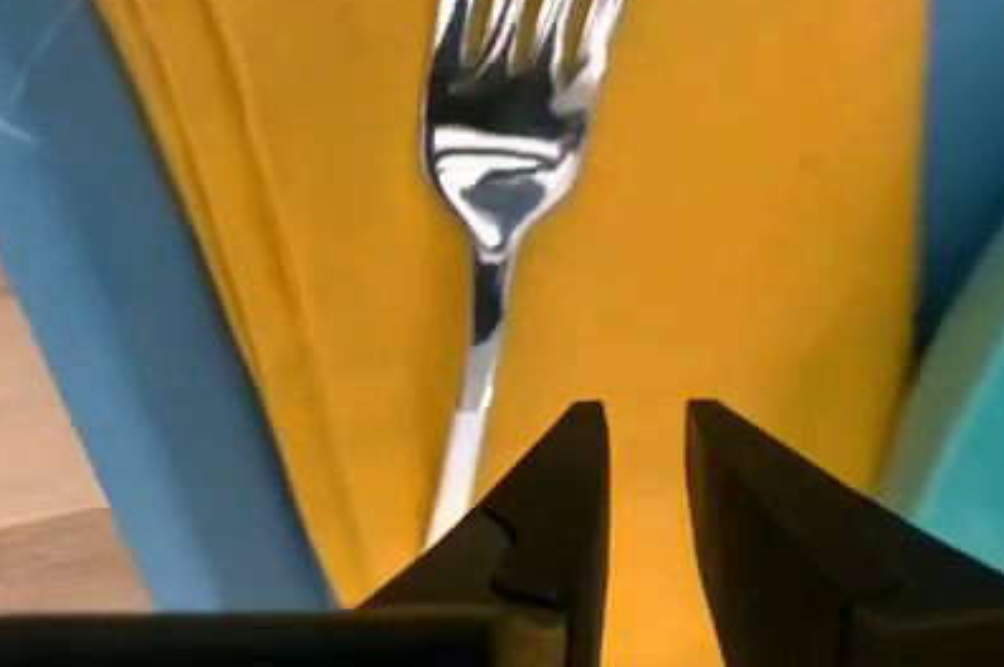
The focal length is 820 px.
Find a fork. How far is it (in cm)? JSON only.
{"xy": [509, 99], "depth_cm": 12.7}
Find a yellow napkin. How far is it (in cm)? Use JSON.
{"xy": [716, 271], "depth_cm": 15.0}
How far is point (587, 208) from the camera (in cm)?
14.0
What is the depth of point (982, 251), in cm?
16.5
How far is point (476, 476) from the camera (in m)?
0.155
